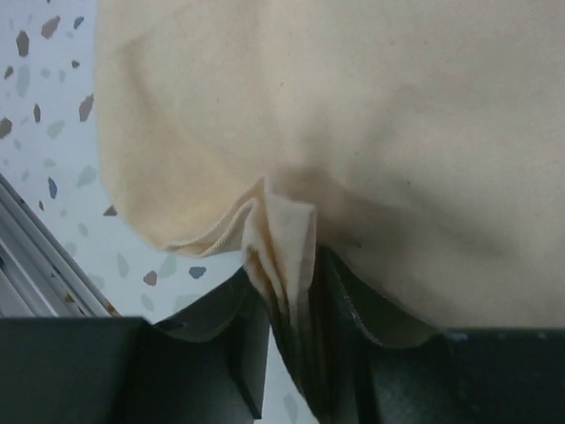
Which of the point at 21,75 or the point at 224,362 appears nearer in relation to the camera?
the point at 224,362

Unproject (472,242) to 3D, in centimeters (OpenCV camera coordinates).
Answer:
(6.3, 1.0, 12.2)

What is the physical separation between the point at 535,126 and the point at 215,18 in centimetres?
13.0

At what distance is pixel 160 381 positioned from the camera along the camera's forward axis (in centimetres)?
4.5

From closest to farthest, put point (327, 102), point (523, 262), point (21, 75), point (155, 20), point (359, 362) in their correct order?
point (359, 362) → point (523, 262) → point (327, 102) → point (155, 20) → point (21, 75)

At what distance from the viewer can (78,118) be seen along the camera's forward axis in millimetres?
252

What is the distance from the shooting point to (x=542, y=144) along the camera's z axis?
112mm

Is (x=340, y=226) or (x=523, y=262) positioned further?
(x=340, y=226)

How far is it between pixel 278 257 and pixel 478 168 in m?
0.072

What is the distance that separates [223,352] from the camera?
0.063 metres

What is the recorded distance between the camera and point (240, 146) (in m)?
0.157

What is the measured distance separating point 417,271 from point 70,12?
27.7 centimetres

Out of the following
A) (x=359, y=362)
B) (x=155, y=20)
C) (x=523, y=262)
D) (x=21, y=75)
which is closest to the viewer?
(x=359, y=362)

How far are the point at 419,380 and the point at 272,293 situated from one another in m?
0.084

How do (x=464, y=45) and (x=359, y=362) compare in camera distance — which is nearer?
(x=359, y=362)

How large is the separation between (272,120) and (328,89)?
0.084 feet

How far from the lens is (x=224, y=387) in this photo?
6.5 cm

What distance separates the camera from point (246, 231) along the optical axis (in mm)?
134

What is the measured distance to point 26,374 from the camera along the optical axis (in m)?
0.032

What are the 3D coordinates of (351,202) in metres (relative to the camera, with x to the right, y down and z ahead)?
(0.026, -0.004, 0.140)

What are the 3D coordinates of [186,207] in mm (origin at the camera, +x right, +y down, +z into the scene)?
(-43, -2, 170)

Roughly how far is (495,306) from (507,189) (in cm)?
3.9

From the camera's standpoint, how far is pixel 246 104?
0.513 ft
